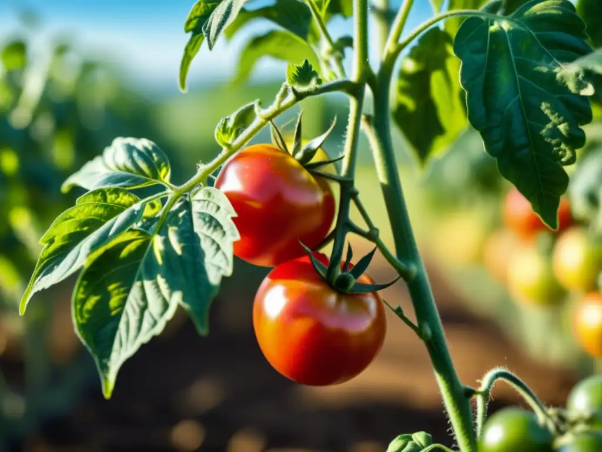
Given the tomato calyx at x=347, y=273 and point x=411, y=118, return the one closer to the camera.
tomato calyx at x=347, y=273
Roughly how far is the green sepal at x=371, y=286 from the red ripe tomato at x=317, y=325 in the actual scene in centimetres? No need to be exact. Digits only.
3
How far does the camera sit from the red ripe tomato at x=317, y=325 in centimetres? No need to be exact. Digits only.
50
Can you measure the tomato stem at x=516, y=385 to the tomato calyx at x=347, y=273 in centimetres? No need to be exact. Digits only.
10
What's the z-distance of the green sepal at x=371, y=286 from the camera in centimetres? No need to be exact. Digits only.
50
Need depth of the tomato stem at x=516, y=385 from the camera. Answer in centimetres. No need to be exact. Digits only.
47
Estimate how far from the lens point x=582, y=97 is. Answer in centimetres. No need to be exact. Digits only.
48
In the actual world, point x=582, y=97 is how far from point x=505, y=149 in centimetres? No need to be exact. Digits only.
4
